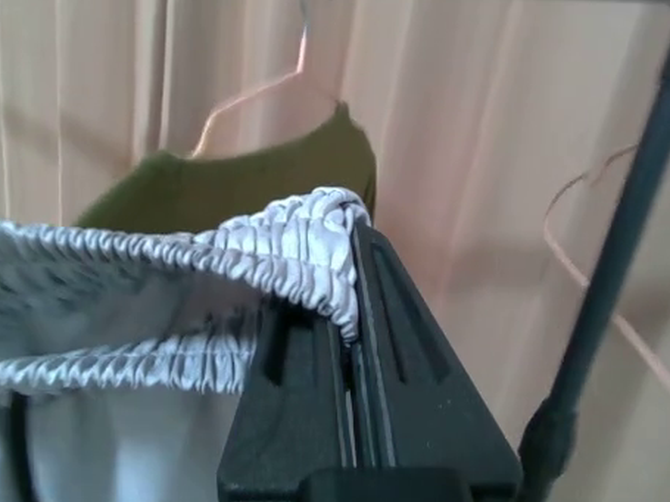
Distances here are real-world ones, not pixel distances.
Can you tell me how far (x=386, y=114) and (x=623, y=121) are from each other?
0.789ft

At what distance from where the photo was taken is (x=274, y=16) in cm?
55.2

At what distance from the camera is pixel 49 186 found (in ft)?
2.349

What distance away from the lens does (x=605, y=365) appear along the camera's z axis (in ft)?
1.936

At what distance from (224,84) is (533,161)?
0.375 meters

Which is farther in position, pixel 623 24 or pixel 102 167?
pixel 102 167

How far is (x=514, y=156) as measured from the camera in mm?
539

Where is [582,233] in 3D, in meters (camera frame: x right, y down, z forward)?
(0.273, -0.019, 0.547)

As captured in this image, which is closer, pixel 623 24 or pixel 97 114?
pixel 623 24

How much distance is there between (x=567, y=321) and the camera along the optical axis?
1.908 ft

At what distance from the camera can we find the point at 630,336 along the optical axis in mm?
573

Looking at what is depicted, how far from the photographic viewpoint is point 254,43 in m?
0.569

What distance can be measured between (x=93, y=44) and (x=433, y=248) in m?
0.520

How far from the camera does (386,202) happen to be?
0.597 metres

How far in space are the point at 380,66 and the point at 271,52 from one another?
131 mm

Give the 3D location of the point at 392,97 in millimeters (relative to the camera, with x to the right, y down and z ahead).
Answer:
(65, -173, 551)

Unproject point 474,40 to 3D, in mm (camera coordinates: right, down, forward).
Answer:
(146, -220, 514)

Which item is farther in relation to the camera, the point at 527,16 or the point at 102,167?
the point at 102,167

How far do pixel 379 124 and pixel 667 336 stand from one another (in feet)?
1.331

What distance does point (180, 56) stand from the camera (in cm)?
59.9

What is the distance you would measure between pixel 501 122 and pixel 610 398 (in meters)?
0.362
